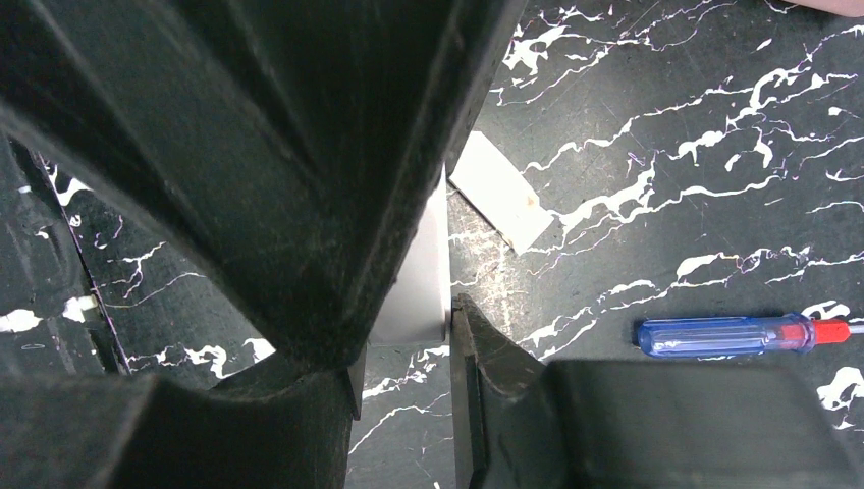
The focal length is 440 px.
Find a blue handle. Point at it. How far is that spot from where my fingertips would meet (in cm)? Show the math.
Where the fingertips would meet: pixel (409, 301), depth: about 14.9 cm
Blue handle: pixel (709, 336), depth: about 25.4 cm
Forward = object depth - fingertip depth = 25.4 - 14.9 = 10.5 cm
Right of the fingertips: about 16.8 cm
Down from the fingertips: about 3.3 cm
Total distance = sqrt(forward^2 + right^2 + down^2) = sqrt(10.5^2 + 16.8^2 + 3.3^2) = 20.1 cm
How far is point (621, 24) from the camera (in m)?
0.249
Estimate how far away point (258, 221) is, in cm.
5.7
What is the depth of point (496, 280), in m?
0.261
